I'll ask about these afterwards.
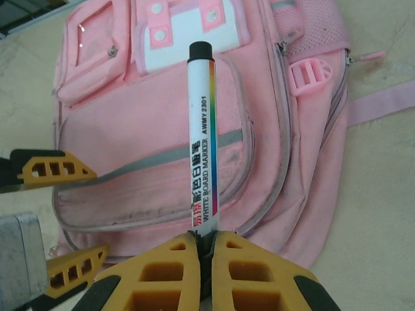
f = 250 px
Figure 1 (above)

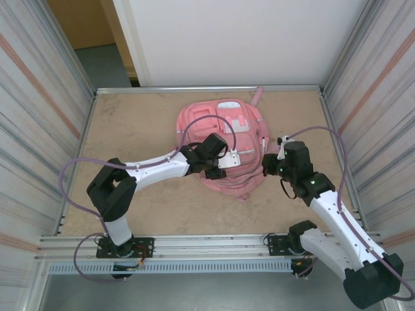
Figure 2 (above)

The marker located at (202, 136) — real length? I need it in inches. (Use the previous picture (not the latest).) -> 2.7 inches.
